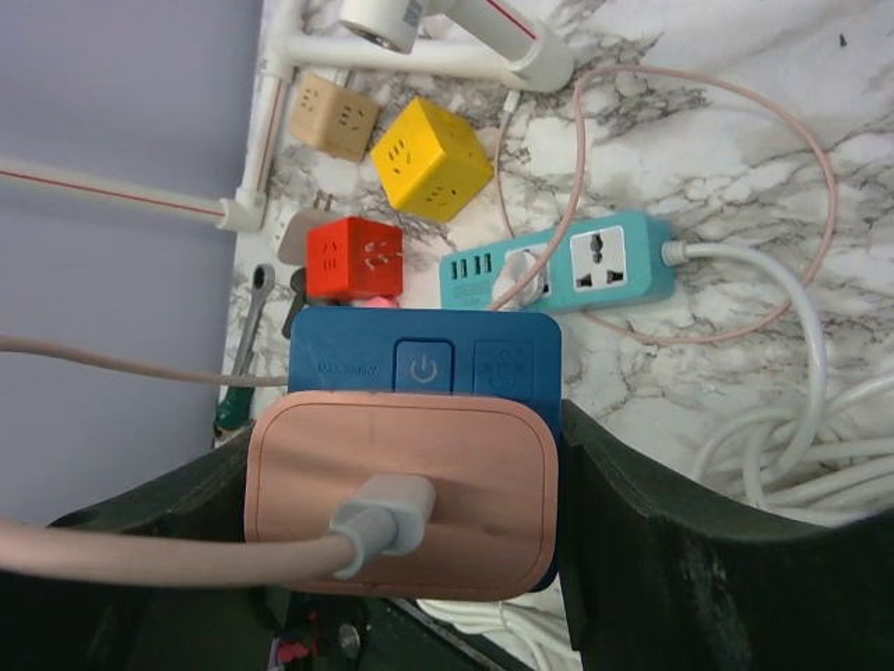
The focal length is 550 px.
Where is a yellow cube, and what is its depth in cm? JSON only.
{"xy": [433, 164], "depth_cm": 37.6}
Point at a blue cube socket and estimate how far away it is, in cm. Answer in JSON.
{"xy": [504, 355], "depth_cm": 11.6}
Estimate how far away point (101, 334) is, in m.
0.641
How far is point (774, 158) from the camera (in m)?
0.287
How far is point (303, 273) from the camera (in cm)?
53.5
